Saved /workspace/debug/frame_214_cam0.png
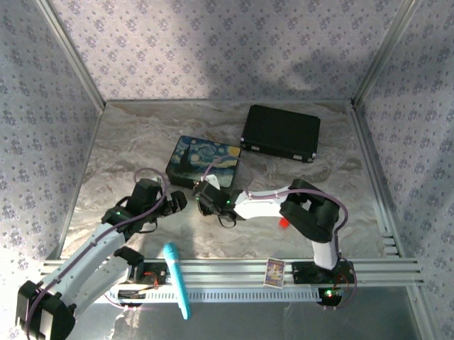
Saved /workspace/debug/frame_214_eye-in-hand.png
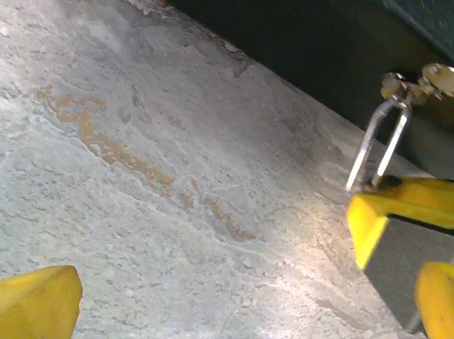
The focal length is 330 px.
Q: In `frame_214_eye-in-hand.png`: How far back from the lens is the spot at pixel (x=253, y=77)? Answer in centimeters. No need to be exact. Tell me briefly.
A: Estimated at 19 centimetres.
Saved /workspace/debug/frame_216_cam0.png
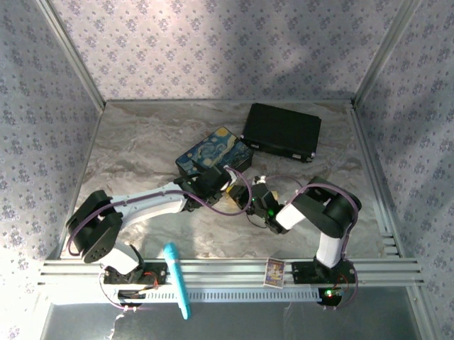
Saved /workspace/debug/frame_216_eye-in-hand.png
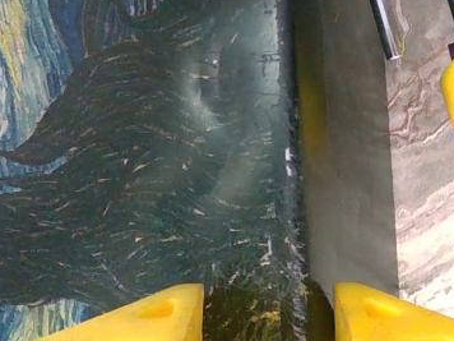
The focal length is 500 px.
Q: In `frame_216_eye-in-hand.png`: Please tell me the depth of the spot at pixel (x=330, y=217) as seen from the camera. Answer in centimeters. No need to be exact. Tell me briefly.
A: The spot at pixel (x=330, y=217) sits about 10 centimetres away.
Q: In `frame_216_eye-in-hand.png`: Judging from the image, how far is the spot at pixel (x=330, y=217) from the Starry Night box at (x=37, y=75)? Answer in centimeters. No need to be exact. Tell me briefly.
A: approx 7 centimetres
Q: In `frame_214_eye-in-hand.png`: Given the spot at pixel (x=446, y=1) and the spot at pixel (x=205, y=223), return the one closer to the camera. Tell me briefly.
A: The nearer one is the spot at pixel (x=446, y=1).
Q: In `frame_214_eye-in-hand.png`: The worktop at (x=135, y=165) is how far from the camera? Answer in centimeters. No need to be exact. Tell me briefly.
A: Maybe 16 centimetres.
